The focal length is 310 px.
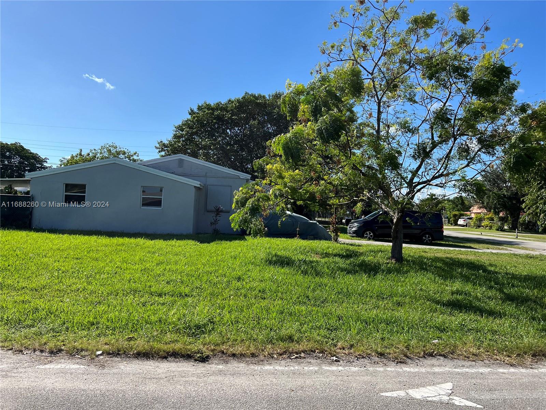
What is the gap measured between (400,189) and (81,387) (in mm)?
7548

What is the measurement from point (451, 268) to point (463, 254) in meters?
4.86

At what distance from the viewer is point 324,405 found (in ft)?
8.86

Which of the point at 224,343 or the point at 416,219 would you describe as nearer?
the point at 224,343

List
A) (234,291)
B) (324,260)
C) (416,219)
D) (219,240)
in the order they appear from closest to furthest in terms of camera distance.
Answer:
(234,291)
(324,260)
(219,240)
(416,219)

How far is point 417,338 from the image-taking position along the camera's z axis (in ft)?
13.4

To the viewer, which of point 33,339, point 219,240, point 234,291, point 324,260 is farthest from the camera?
point 219,240

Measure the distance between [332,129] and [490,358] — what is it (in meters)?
4.80

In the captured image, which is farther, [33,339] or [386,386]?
[33,339]

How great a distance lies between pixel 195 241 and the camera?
10977 mm

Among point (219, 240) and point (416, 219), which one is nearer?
point (219, 240)

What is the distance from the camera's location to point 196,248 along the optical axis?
369 inches

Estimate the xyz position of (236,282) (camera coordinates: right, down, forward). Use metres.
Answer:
(-0.72, 1.53, 6.09)

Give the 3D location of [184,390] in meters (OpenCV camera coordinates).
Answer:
(-0.81, 1.71, 2.85)

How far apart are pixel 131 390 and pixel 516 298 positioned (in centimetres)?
684

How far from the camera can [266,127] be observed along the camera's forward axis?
2753 centimetres

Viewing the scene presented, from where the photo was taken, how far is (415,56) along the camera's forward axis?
808 cm

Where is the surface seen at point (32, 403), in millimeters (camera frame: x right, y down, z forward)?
(-2028, 1668, 2596)

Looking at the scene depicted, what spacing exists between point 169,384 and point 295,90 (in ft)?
23.7

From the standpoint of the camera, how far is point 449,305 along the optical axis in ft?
18.0

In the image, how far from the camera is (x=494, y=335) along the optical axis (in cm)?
433

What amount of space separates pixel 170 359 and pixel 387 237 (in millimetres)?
16816

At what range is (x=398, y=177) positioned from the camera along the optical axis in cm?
756
